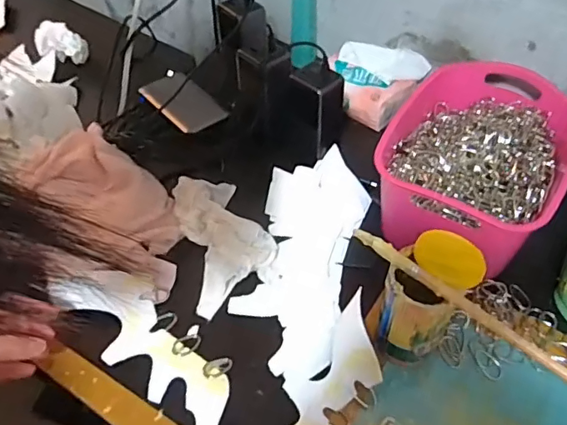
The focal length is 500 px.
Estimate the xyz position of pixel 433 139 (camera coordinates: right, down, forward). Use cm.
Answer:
(18.3, -8.8, 59.0)

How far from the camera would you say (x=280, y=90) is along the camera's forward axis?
66.4 centimetres

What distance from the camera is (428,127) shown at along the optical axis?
613mm

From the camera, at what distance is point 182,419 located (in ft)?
1.576

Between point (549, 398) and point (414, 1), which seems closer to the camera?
point (549, 398)

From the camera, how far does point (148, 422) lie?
48.2 cm

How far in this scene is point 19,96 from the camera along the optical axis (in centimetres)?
67.2

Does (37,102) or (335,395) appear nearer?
(335,395)

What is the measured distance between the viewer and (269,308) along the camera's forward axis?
547 millimetres

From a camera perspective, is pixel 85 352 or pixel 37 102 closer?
pixel 85 352

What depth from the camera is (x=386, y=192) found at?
55.2 centimetres

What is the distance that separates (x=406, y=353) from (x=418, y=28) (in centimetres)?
46.6

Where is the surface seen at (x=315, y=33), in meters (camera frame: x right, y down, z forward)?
(0.055, -0.286, 0.799)

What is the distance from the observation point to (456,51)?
703 millimetres

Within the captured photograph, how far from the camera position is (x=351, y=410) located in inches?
18.73

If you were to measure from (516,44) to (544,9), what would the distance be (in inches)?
2.24

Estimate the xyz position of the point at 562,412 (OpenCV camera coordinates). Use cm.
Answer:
(27.4, 19.6, 46.6)

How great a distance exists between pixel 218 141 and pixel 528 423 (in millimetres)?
493

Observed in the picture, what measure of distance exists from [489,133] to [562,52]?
155 millimetres

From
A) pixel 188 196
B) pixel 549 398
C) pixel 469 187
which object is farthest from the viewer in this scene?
pixel 188 196

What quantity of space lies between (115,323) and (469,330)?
0.363m

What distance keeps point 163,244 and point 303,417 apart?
9.87 inches

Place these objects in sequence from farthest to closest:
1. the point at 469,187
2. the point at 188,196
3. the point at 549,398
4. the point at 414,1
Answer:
the point at 414,1 > the point at 188,196 > the point at 469,187 > the point at 549,398
